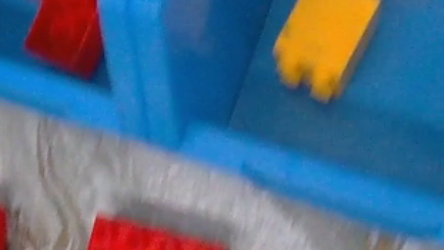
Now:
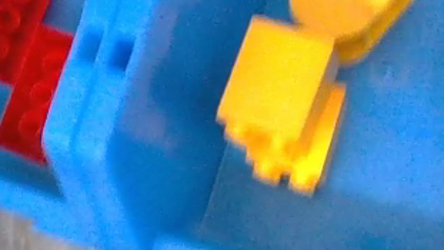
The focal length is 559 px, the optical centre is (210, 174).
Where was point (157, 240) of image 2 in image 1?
[191, 126]
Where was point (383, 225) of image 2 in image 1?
[403, 133]
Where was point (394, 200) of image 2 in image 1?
[415, 110]
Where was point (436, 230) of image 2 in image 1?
out of view
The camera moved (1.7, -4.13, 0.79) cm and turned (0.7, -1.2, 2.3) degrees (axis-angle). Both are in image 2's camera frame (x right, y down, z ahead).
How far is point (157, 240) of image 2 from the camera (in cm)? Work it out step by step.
Same point in image 1: (191, 126)
Lens distortion: small
Without the rotation = (191, 126) rotated by (-0.7, 1.2, -2.3) degrees = (201, 133)
Disparity in y = 133 − 240 = -107 px
Pixels from centre = 133 − 174 = -41 px
Depth = (focal length × move down − pixels from centre × move ahead) ÷ disparity = (559 × (-4.13) − (-41) × 0.79) ÷ (-107) = (-2308.67 − (-32.39)) ÷ (-107) = -2276.28 ÷ (-107) = 21.3 cm
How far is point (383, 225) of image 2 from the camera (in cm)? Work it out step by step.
Same point in image 1: (403, 133)
Lens distortion: small
Without the rotation = (403, 133) rotated by (-0.7, 1.2, -2.3) degrees = (414, 132)
Disparity in y = 132 − 225 = -93 px
Pixels from centre = 132 − 174 = -42 px
Depth = (focal length × move down − pixels from centre × move ahead) ÷ disparity = (559 × (-4.13) − (-42) × 0.79) ÷ (-93) = (-2308.67 − (-33.18)) ÷ (-93) = -2275.49 ÷ (-93) = 24.5 cm
